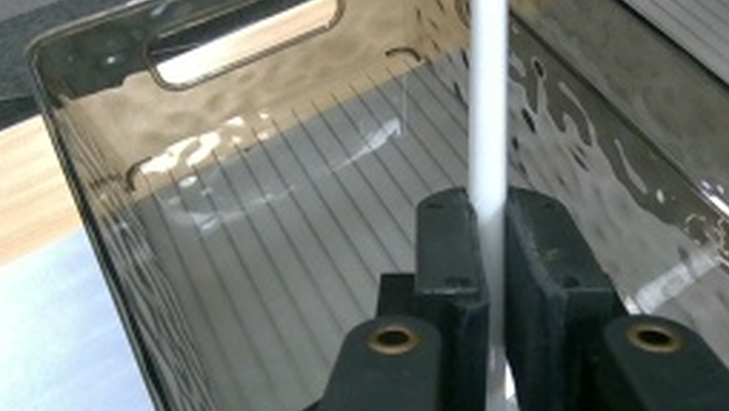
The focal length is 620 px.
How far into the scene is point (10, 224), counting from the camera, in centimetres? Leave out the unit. 29.7
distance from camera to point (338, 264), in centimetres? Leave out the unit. 24.8
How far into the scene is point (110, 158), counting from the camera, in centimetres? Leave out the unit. 27.2
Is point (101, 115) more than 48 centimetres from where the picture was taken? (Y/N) N.
